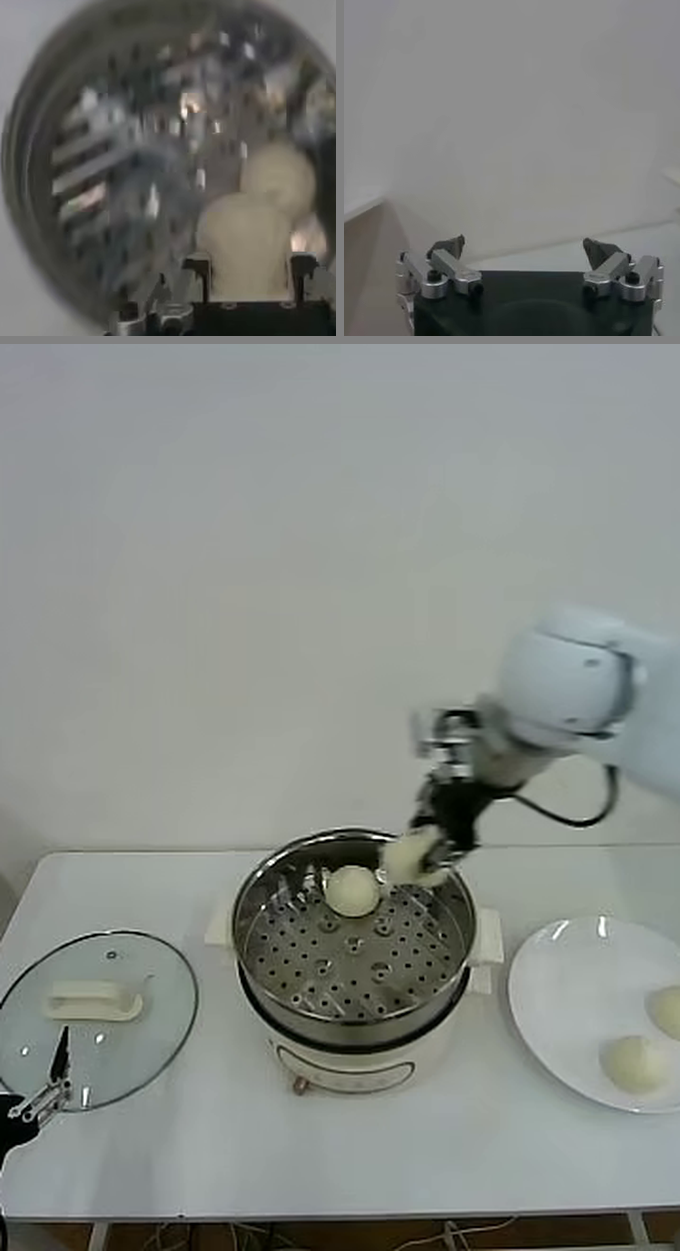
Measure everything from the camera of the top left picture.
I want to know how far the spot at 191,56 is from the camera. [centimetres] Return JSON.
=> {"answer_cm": 39.1}
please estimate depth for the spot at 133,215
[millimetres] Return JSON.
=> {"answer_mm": 367}
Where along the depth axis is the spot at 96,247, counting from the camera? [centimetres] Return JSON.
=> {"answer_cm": 35.7}
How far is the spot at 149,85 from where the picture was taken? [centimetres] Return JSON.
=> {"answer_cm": 38.9}
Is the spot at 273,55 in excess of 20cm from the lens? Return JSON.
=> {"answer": true}
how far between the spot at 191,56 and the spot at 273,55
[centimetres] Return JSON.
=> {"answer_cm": 7.7}
